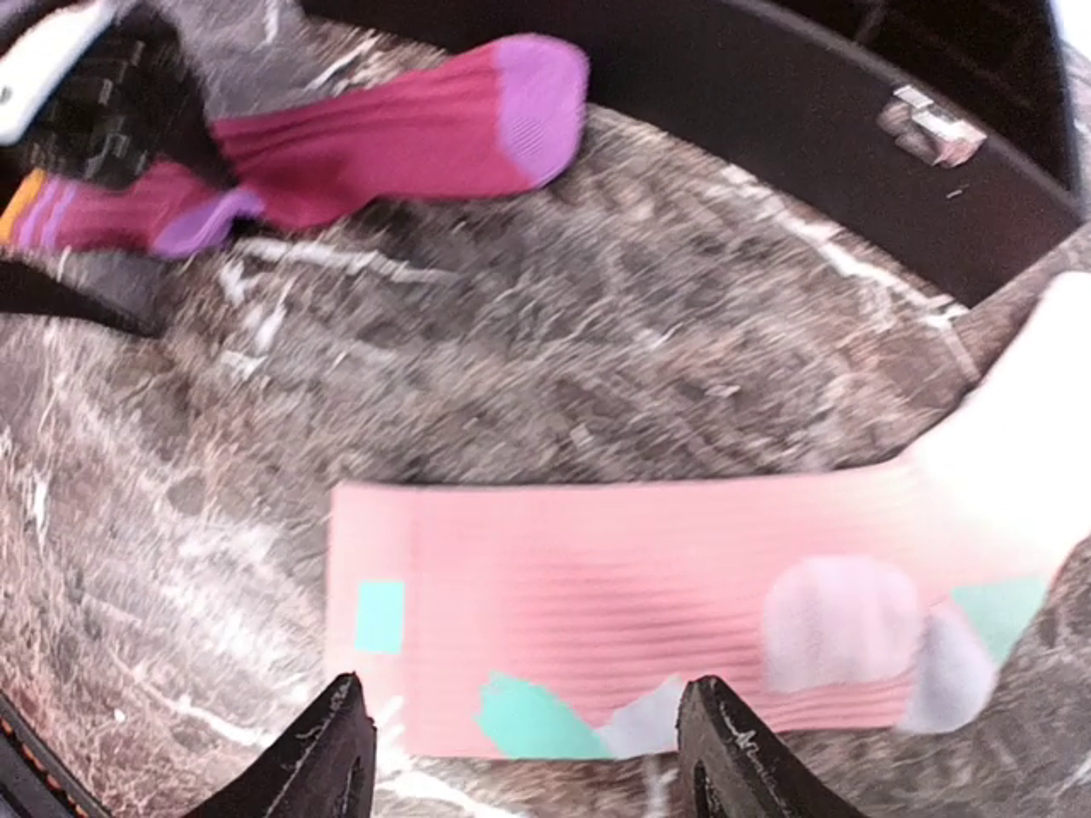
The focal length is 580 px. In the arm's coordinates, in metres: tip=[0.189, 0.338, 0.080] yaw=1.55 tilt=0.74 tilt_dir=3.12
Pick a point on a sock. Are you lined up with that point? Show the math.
Sock: pixel (483, 126)
Going straight down, the gripper lands at: (533, 660)
Gap right in the picture ≈ -0.018 m
Gap up in the picture ≈ 0.189 m
Picture right, in the arm's axes = (cos(yaw), sin(yaw)) = (cos(1.55), sin(1.55)) = (0.021, 1.000)
Picture up, in the arm's axes = (-sin(yaw), cos(yaw)) = (-1.000, 0.021)
Move = gap right * picture right + gap up * picture up = -0.018 * (0.021, 1.000) + 0.189 * (-1.000, 0.021) = (-0.189, -0.014) m
Target = tip + move = (0.189, 0.338) + (-0.189, -0.014) = (0.000, 0.324) m
Length of the move = sqrt((-0.189)^2 + (-0.014)^2) = 0.190 m
Lined up (within 0.02 m)? 0.190 >= 0.02, so no
